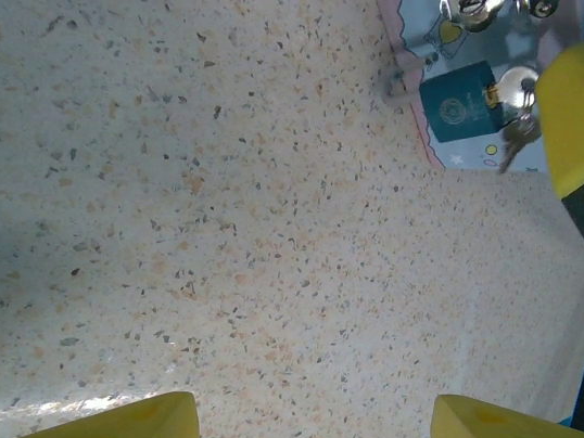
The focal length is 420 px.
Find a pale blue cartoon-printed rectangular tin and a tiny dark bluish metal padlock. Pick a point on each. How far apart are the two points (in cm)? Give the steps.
Pale blue cartoon-printed rectangular tin: at (519, 38), depth ≈ 15.3 cm
Tiny dark bluish metal padlock: at (461, 105), depth ≈ 15.6 cm
Difference across the image ≈ 3.2 cm
Depth difference = 15.6 − 15.3 = 0.3 cm
Total distance = √(difference across the image² + depth difference²) = √(3.2² + 0.3²) = 3.2 cm
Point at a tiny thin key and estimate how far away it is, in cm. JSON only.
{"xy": [523, 130], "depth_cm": 16.3}
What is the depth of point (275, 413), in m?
0.181
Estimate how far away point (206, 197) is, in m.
0.139
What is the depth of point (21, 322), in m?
0.109
